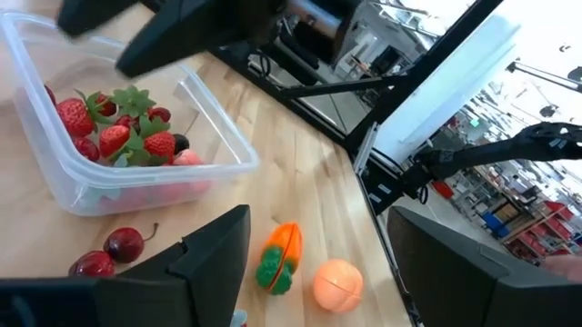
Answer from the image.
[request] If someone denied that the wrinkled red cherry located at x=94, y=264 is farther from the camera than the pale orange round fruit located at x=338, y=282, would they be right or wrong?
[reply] right
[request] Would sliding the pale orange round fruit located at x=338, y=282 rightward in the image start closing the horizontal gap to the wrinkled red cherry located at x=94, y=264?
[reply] no
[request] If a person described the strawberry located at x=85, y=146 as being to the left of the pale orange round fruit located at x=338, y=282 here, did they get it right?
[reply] yes
